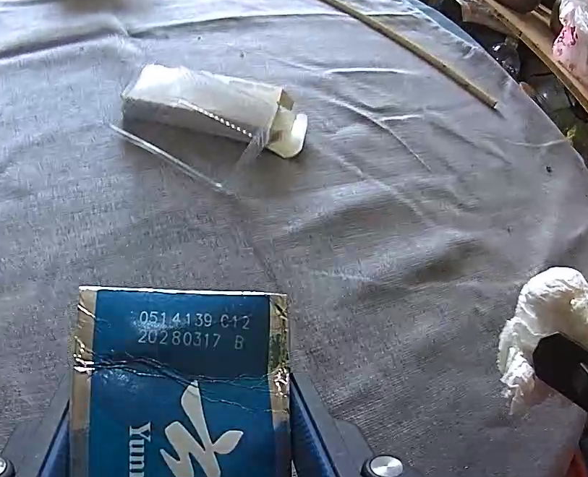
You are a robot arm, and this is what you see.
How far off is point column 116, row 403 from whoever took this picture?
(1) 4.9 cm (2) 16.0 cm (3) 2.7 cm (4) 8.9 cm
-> 4
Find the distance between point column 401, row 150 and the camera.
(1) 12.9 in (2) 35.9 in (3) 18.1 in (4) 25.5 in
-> 1
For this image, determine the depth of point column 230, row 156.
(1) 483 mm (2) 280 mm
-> 2
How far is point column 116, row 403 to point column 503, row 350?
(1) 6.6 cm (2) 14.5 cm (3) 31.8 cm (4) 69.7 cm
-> 2
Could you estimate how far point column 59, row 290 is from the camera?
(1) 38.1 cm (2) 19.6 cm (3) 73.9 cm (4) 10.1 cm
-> 2
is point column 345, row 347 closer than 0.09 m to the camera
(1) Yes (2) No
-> 2
